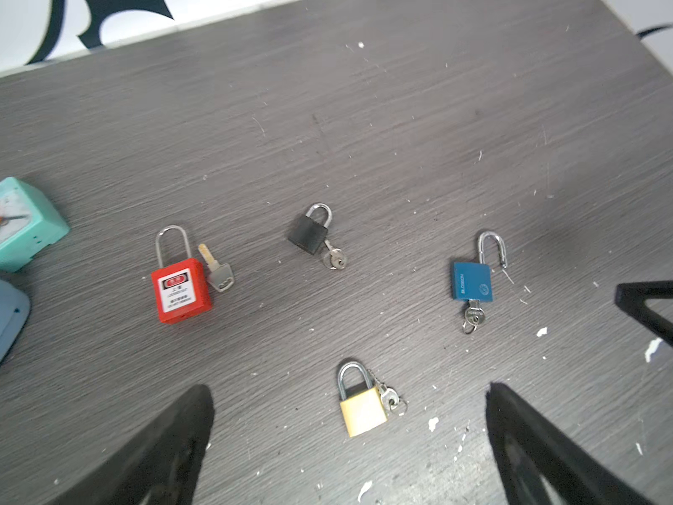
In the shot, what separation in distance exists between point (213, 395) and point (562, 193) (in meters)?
0.417

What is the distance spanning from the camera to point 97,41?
1.277 ft

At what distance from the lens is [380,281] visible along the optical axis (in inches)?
11.26

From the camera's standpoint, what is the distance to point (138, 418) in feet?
0.824

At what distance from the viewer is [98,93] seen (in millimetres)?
347

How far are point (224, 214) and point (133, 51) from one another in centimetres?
26.0

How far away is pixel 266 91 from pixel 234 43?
0.091 m

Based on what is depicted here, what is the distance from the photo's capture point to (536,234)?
303mm

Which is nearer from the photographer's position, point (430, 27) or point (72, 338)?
point (72, 338)

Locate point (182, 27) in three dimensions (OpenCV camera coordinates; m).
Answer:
(-0.215, -0.295, 0.392)

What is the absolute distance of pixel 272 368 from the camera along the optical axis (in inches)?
10.35

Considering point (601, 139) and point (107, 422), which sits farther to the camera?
point (601, 139)

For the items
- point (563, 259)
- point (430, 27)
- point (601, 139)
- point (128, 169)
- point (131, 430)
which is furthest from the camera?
point (430, 27)

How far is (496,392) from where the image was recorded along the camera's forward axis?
0.089 metres

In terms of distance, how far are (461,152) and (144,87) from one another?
39.6 cm

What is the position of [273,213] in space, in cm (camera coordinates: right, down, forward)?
(-6.6, -3.9, 30.5)

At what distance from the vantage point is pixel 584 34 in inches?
15.51

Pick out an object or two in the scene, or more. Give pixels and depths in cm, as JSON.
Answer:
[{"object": "key", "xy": [472, 312], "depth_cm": 27.2}]
